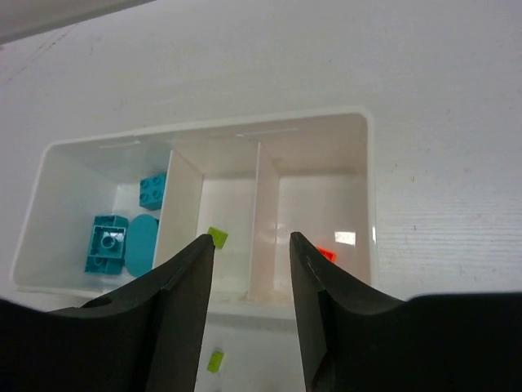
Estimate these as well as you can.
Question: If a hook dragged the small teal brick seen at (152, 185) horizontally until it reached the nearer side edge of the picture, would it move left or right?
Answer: left

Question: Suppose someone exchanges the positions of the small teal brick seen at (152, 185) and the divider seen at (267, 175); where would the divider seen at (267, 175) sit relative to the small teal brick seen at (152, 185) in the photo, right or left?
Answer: left

